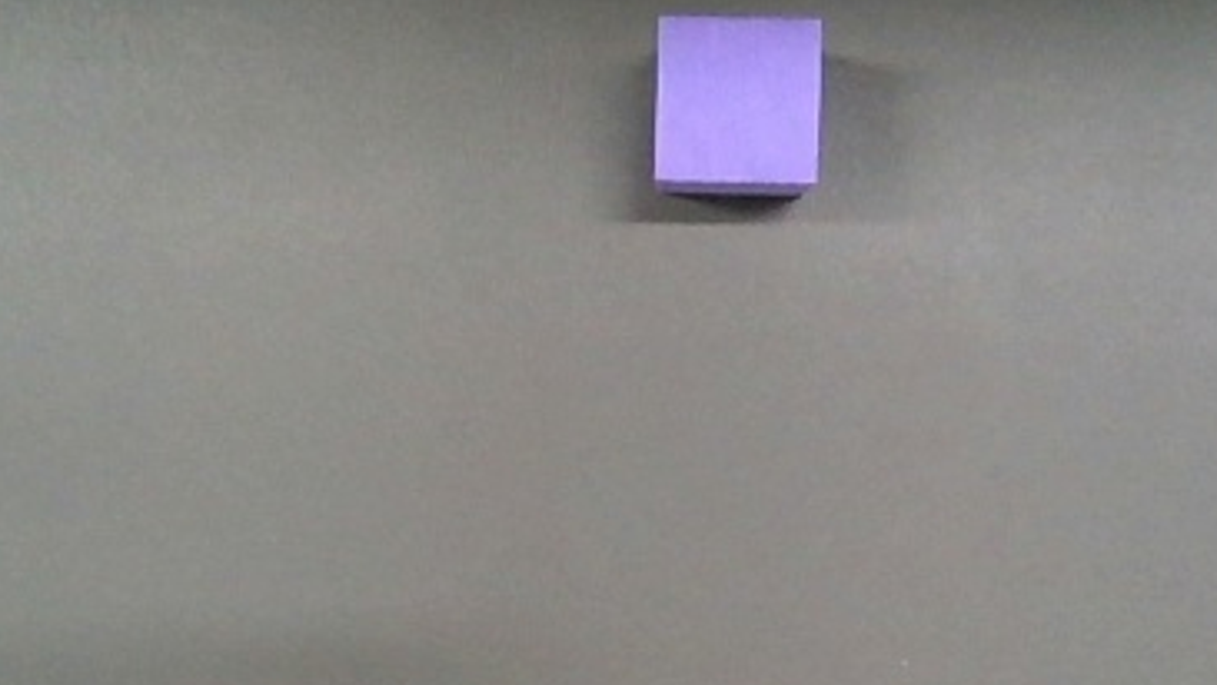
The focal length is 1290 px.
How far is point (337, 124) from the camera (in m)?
0.540
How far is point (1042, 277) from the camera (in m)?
0.547
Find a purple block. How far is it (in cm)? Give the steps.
Position in the image: (736, 104)
Endpoints: (738, 18), (738, 194)
Apparent span = 194 - 18 = 176 px
Physical span ≈ 6.4 cm
Depth = focal length · physical span / apparent span = 1290 · 6.4 / 176 = 46.9 cm
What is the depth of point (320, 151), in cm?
54.2
